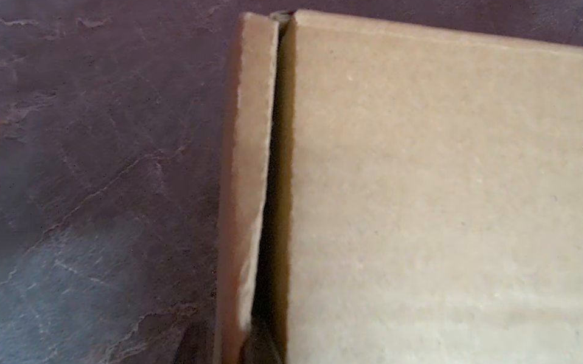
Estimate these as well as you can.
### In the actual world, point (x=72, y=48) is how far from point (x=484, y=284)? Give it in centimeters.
Straight line: 17.4 cm.

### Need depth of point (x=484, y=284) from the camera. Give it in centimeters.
Looks like 12.0 cm.

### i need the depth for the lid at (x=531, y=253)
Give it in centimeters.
That's 12.5 cm.

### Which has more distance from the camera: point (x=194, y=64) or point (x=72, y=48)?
That would be point (x=194, y=64).

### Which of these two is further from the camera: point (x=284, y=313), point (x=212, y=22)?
Point (x=212, y=22), it's more distant.

